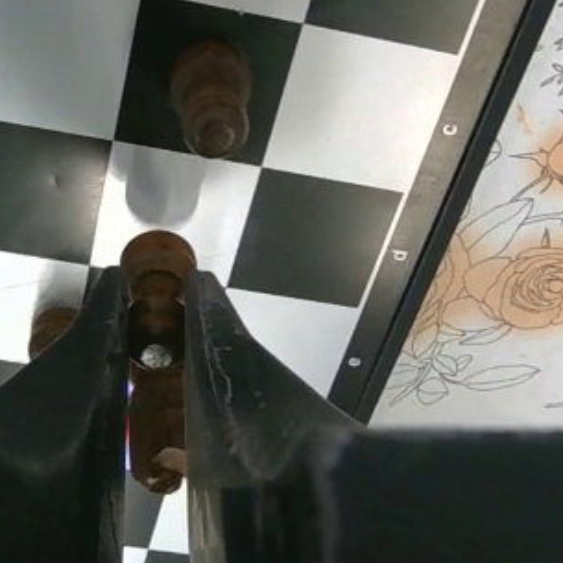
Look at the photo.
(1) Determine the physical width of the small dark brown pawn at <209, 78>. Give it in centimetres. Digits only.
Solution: 1.4
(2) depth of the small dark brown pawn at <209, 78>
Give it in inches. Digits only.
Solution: 5.8
